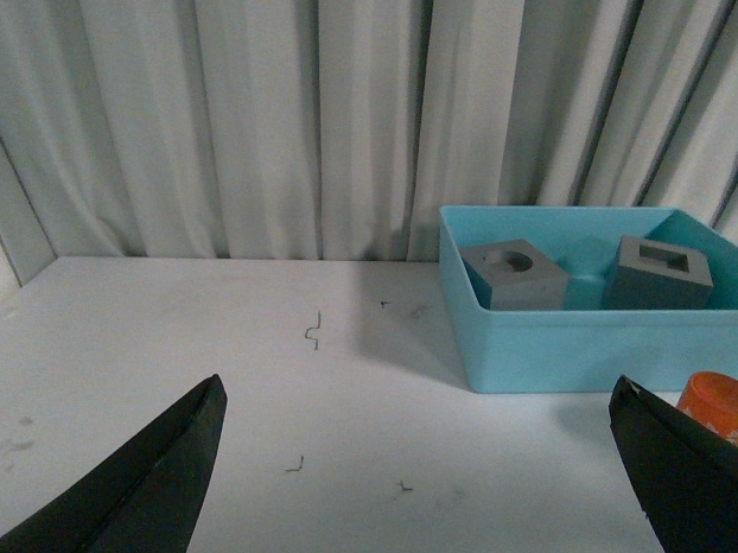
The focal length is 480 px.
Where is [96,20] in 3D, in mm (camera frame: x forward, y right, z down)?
(506, -293, -275)

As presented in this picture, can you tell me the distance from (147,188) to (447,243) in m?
0.39

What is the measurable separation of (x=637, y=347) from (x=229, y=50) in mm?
515

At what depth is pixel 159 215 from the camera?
0.64m

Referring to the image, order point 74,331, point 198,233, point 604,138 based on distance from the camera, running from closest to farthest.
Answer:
point 74,331 < point 604,138 < point 198,233

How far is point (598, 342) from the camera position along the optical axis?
421mm

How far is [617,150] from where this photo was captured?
23.27 inches

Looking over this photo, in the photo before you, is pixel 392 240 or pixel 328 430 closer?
pixel 328 430

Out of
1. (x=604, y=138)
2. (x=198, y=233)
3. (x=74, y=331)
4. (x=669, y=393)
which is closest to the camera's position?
(x=669, y=393)

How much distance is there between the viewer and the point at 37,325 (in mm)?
543

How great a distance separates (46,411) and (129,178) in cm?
30.2

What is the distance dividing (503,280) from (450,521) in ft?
0.77

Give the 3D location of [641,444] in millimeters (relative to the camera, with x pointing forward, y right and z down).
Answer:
(89, 52, 32)

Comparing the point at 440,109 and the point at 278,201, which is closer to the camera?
the point at 440,109

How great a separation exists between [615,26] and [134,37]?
0.53m

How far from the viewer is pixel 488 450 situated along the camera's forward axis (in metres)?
0.41

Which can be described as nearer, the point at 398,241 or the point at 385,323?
the point at 385,323

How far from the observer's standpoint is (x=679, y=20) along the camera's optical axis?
0.51m

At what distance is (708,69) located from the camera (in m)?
0.55

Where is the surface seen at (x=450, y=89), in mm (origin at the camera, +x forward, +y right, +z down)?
(536, 92, -211)

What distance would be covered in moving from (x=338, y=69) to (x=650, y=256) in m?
0.42

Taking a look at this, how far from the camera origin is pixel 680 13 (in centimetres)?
50.9

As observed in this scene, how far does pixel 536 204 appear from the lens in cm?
63.3
